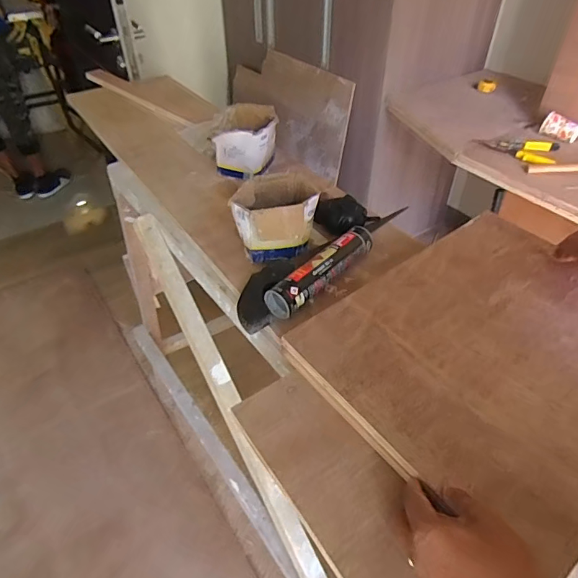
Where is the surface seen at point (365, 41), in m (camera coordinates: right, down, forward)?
(0.296, -0.957, 1.718)

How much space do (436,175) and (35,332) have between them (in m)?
1.877

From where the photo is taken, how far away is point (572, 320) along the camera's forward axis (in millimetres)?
588

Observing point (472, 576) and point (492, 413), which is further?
point (492, 413)

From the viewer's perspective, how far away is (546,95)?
4.215ft

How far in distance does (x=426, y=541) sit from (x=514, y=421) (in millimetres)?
191

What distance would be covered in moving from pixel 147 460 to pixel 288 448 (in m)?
0.981

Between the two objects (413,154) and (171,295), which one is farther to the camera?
(413,154)

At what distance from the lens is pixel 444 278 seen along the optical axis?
0.644m

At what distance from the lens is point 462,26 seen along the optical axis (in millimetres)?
1591

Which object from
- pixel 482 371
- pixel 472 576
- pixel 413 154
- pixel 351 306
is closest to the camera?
pixel 472 576

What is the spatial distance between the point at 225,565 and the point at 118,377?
0.701 meters

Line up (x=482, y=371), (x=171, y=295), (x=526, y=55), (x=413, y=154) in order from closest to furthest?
(x=482, y=371) < (x=171, y=295) < (x=526, y=55) < (x=413, y=154)

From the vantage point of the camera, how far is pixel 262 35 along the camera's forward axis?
1.882 metres

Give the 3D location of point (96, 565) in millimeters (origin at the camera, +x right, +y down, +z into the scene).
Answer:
(-483, 693, 1115)

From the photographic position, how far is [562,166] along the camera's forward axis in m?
1.138

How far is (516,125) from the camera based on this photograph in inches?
52.09

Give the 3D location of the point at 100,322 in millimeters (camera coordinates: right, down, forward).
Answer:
(-723, 127, 1707)

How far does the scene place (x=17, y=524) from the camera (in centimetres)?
115.6

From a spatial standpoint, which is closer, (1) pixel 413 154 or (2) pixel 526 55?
(2) pixel 526 55

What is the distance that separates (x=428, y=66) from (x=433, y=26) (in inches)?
7.44

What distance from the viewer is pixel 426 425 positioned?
48.2cm

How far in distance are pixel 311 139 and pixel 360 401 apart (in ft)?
5.008
